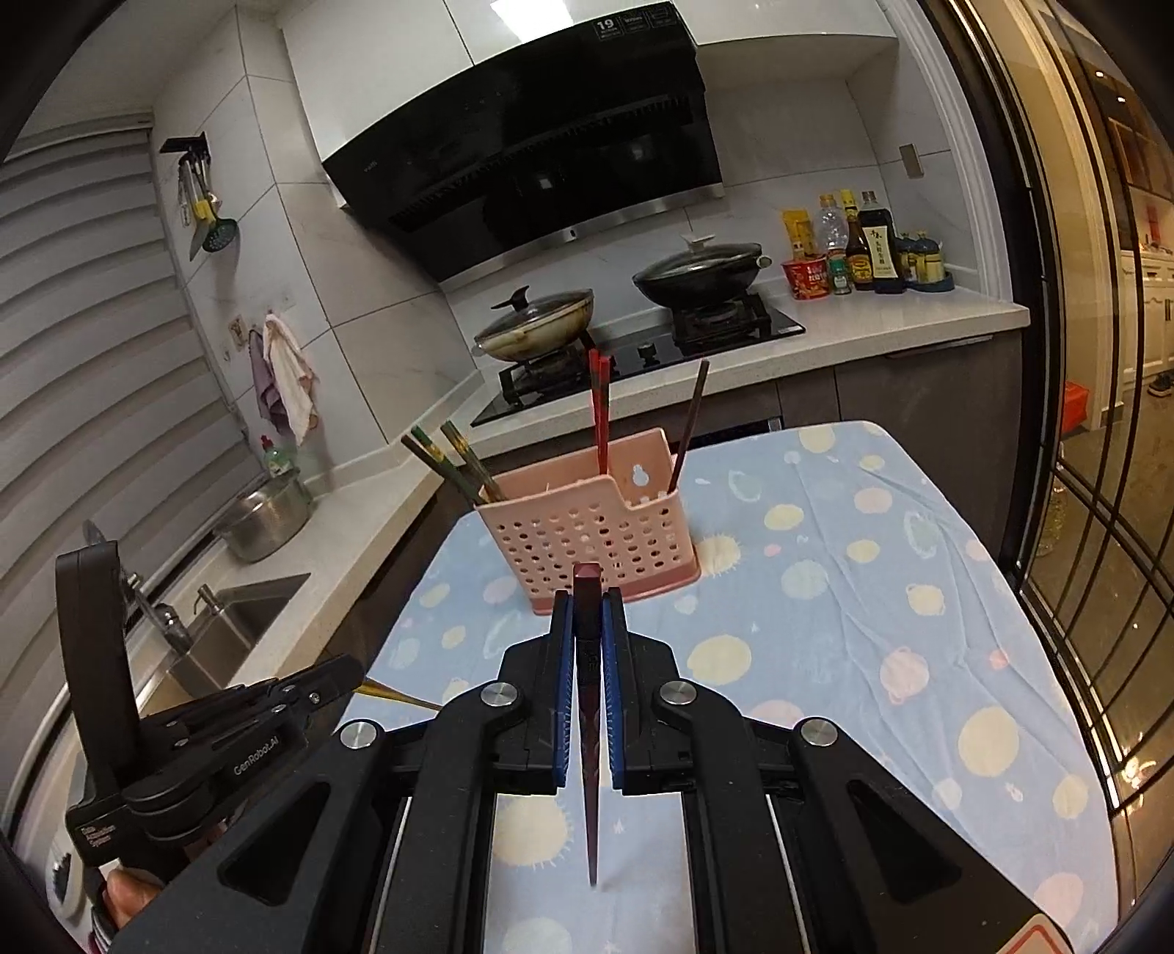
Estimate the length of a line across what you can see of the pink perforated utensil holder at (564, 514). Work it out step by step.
Real size ≈ 17.9 cm
Edge pixels: (504, 554), (681, 504)
Size in the image = √((681 - 504)² + (554 - 504)²) = 184 px
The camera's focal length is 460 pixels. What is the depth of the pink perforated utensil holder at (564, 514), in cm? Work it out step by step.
Depth = focal length × real size / size in the image = 460 × 17.9 / 184 = 44.8 cm
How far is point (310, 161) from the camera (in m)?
0.749
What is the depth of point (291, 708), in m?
0.139
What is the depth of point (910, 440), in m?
0.782
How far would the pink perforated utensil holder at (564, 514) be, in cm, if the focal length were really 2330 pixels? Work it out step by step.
Depth = focal length × real size / size in the image = 2330 × 17.9 / 184 = 226.7 cm
